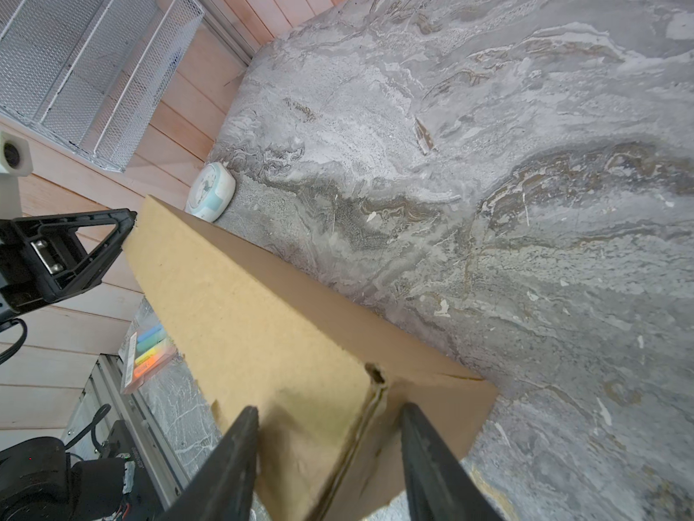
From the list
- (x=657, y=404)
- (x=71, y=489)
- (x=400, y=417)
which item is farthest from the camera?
(x=71, y=489)

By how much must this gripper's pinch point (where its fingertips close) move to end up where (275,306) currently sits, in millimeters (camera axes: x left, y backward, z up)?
(20, -16, 32)

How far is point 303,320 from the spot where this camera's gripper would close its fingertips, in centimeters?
3.1

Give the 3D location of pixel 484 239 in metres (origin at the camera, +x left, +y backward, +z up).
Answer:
(-0.108, -0.240, 0.016)

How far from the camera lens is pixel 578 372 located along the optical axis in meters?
0.185

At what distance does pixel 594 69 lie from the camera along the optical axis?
9.31 inches

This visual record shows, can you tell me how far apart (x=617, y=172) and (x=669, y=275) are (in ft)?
0.228

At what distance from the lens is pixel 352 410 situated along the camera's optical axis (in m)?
0.080

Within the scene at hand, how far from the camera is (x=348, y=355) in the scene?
0.283 feet

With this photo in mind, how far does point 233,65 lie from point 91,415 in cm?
77.6

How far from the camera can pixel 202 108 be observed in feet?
2.184

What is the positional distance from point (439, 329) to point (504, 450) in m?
0.079

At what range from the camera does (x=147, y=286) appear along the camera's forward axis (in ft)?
0.642

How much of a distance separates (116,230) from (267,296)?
224 mm

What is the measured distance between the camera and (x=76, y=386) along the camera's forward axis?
1.906 feet

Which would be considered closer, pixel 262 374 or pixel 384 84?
pixel 262 374

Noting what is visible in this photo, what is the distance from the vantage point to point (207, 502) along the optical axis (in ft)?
0.196

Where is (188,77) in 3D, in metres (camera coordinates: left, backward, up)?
(0.361, -0.630, 0.388)

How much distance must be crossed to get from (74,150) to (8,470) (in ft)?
1.366

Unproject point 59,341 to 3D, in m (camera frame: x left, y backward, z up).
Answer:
(0.573, -0.547, -0.150)

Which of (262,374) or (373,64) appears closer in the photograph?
(262,374)

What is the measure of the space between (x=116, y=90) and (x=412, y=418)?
728mm

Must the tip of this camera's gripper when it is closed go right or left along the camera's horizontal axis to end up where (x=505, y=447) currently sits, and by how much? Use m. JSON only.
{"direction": "right", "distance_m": 0.105}

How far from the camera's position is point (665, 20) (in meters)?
0.221

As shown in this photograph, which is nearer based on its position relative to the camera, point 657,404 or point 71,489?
point 657,404

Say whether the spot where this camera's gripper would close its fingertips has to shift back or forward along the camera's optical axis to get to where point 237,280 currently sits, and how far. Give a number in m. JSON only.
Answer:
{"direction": "forward", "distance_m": 0.037}

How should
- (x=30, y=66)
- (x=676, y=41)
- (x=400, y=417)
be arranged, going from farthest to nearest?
1. (x=30, y=66)
2. (x=676, y=41)
3. (x=400, y=417)
